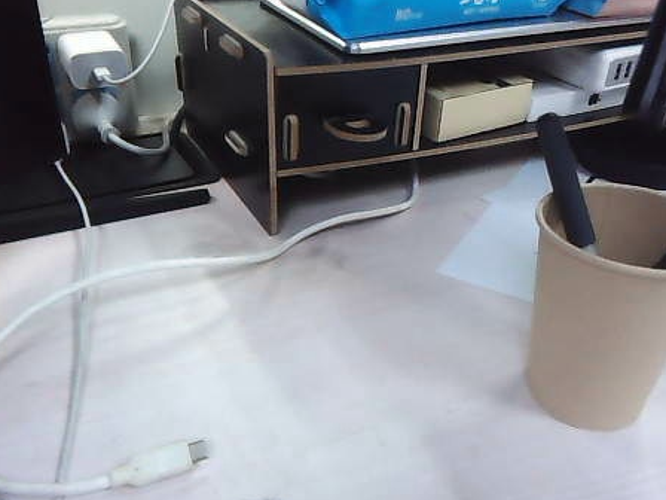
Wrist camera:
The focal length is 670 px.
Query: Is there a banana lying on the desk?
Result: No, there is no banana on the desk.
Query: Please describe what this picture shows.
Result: The picture shows a pale desk with white cables, a tan cup holding a dark stick-like object, and a black organizer with items on and inside it, near a power outlet with plugs in it.
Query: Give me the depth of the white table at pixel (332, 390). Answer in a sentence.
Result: The white table at pixel (332, 390) appears at a camera distance of 32.0 cm.
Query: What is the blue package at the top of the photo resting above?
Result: The blue package is resting above the black desktop organizer with light brown edges.
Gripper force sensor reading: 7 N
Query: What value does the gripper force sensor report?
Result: The gripper force sensor reports 7 N.
